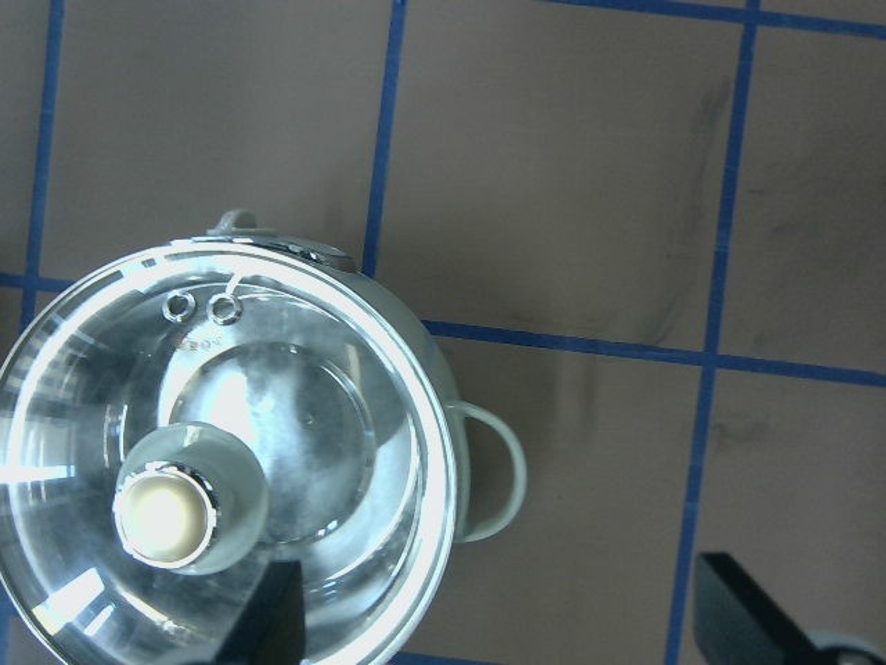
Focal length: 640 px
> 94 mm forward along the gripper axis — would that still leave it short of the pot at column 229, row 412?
Yes
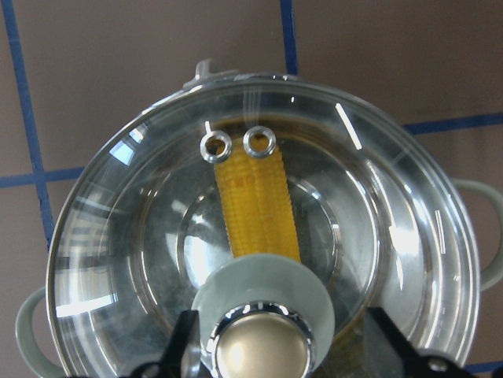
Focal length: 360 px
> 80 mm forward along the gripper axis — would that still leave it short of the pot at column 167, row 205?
Yes
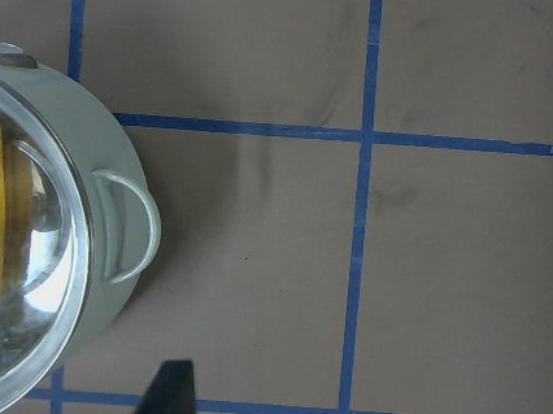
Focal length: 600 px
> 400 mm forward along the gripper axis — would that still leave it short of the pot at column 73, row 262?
No
